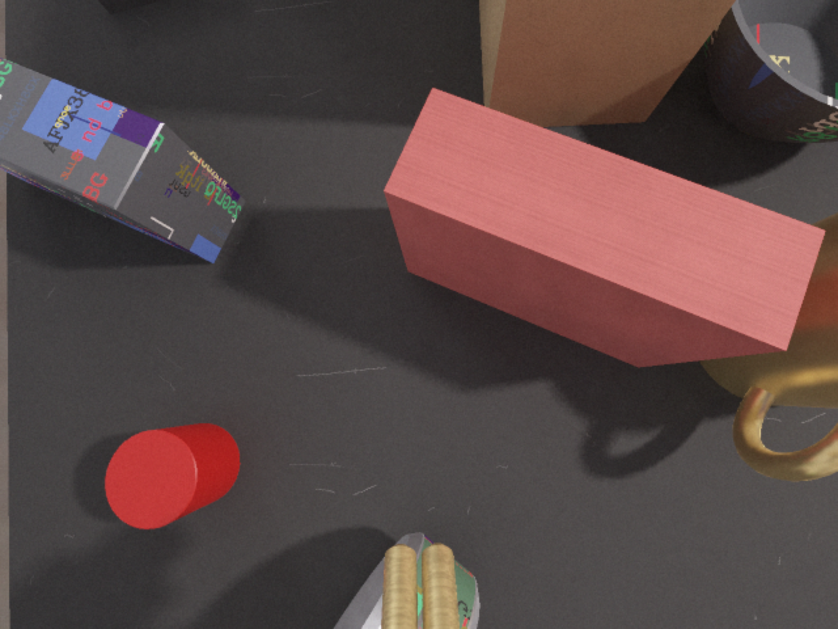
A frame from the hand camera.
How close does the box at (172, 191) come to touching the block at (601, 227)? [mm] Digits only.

101

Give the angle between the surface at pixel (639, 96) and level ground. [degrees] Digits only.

90

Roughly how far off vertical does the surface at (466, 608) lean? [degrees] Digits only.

25

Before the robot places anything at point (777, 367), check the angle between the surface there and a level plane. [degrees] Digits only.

90

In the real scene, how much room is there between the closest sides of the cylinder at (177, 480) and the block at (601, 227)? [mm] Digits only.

126

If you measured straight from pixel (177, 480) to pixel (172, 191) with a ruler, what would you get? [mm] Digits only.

124

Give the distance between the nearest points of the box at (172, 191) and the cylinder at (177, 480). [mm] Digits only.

86

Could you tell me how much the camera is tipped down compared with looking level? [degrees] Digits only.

80

